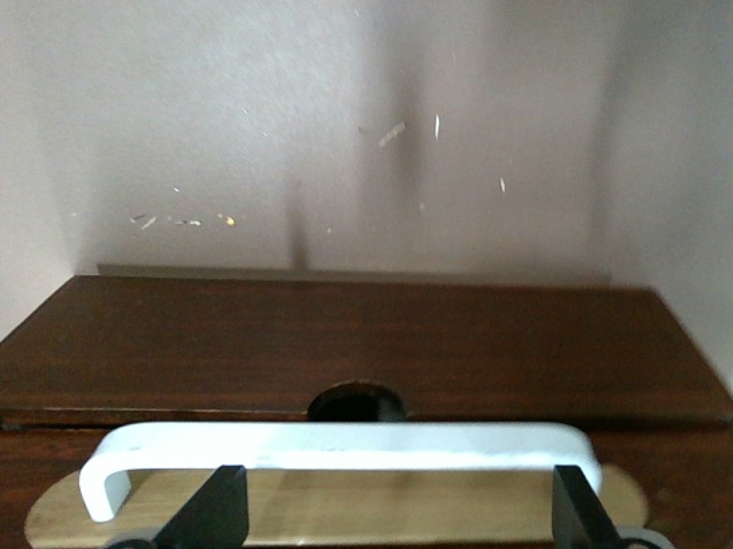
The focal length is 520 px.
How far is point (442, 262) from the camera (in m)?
0.303
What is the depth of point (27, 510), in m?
0.171
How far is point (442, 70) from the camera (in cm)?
24.9
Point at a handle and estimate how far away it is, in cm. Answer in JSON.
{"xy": [337, 448], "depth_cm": 15.9}
